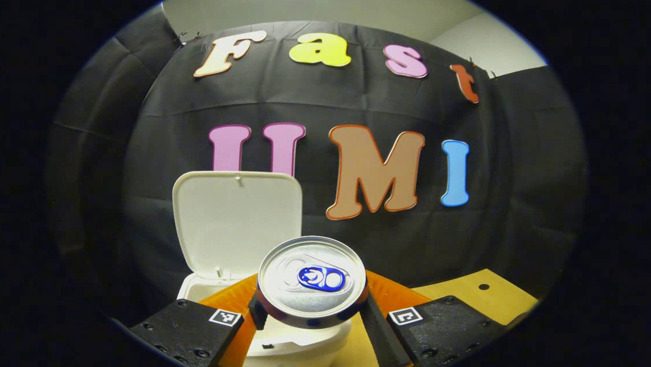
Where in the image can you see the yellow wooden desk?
(481, 299)

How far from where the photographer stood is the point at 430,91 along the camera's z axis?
0.500 m

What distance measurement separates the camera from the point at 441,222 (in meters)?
0.547

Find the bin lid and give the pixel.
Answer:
[237,221]

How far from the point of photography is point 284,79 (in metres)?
0.483

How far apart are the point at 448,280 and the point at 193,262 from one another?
0.837m

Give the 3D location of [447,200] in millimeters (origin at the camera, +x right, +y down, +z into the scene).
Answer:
(434, 68, 540)

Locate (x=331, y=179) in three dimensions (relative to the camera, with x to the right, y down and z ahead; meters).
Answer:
(0.017, -0.014, 0.506)

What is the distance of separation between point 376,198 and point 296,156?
27.0 cm

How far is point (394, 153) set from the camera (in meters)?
0.512

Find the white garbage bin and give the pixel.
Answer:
(292, 347)

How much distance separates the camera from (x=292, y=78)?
0.486m

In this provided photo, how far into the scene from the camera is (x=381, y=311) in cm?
7.0

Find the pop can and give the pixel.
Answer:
[311,280]

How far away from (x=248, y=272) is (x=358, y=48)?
0.831m

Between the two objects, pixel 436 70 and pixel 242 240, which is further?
pixel 436 70

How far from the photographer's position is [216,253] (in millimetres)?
214

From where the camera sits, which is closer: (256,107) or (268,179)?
(268,179)

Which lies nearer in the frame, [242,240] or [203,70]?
[242,240]

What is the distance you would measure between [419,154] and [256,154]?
1.653 feet

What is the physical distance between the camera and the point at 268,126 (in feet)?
1.571
